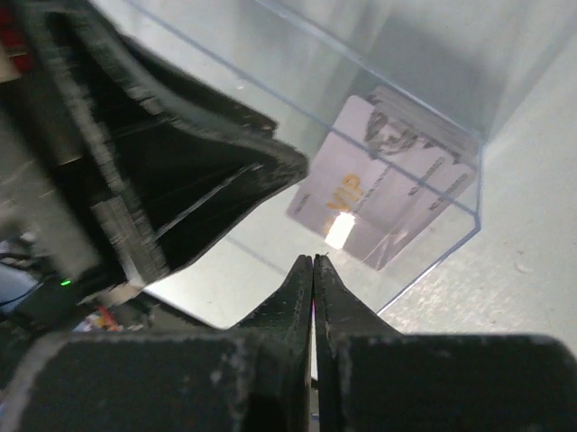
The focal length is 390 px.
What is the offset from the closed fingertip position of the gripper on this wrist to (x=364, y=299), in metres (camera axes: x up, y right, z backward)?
(-0.045, 0.048, -0.140)

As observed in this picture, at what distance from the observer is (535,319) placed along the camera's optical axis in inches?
9.12

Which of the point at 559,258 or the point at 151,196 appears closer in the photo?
the point at 151,196

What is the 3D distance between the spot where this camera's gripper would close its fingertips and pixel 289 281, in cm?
3.6

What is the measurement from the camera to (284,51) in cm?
19.9

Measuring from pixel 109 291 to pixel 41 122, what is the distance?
2.33 inches

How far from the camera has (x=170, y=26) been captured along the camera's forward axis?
21.8 centimetres

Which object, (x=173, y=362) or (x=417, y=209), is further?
(x=417, y=209)

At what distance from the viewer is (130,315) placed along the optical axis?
0.463 metres

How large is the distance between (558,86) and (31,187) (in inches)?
7.54

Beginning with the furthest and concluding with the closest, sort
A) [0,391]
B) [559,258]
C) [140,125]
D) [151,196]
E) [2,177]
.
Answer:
[0,391], [559,258], [151,196], [140,125], [2,177]

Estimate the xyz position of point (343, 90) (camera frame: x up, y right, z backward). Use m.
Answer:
(0.064, 0.028, -0.197)

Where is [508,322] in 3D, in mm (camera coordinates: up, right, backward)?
(-70, 145, -243)

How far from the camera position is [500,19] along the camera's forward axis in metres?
0.150

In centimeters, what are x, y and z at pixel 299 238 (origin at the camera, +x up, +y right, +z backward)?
(-1.7, 0.9, -27.9)

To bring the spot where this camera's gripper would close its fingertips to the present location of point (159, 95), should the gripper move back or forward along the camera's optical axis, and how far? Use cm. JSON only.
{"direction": "back", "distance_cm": 3.7}

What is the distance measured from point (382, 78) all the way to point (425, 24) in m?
0.030

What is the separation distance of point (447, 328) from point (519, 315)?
5.1 cm

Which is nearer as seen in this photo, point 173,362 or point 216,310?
point 173,362

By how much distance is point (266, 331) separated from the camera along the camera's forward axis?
78 millimetres

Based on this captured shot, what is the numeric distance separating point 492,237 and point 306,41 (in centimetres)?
14.6

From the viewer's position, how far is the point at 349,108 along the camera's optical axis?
174 mm

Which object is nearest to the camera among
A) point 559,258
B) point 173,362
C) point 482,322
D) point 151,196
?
point 173,362

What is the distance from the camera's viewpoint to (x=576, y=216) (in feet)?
0.600

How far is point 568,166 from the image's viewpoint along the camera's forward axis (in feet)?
0.562

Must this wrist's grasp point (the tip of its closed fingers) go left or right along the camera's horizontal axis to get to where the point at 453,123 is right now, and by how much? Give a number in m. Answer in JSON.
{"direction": "right", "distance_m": 0.070}

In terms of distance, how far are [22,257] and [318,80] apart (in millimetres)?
457
